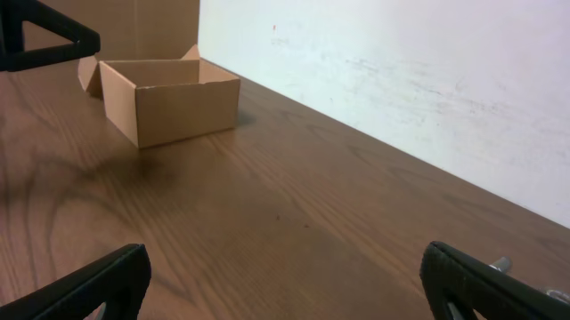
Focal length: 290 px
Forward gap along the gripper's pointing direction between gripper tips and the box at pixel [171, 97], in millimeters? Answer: 367mm
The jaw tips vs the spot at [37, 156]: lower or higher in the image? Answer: Lower
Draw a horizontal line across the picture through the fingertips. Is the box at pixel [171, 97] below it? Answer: No
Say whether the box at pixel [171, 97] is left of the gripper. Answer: Yes
